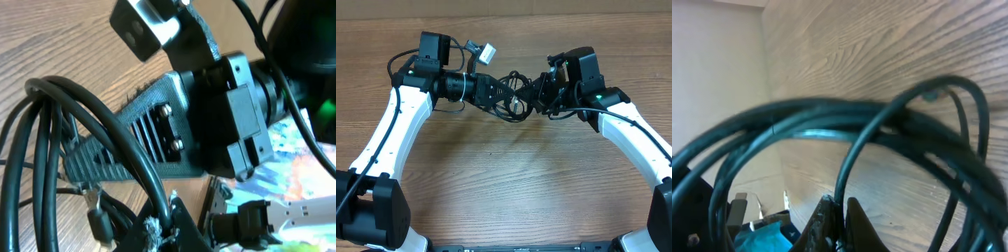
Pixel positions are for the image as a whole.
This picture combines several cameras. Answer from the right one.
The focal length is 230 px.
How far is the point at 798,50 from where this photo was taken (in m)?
0.577

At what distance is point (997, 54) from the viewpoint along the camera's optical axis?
0.194 metres

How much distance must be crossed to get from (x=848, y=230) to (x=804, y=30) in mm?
534

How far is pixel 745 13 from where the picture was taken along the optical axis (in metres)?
0.816

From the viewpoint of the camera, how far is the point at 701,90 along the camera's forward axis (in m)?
0.766

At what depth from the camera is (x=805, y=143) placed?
0.630 meters

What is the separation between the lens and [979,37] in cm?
20.4

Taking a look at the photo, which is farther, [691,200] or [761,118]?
[691,200]

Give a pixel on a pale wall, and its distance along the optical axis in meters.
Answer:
(686, 83), 0.745 meters

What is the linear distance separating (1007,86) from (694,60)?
85.8 centimetres

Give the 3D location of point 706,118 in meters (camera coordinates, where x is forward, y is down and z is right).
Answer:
(0.776, -0.025, -0.451)

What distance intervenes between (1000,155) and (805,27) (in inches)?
18.23

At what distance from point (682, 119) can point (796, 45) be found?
1.531 feet

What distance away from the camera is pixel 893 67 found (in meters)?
0.302

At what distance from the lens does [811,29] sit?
496 millimetres

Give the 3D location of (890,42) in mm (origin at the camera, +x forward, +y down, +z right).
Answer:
(300, -112, 68)

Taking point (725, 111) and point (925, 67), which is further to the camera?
point (725, 111)
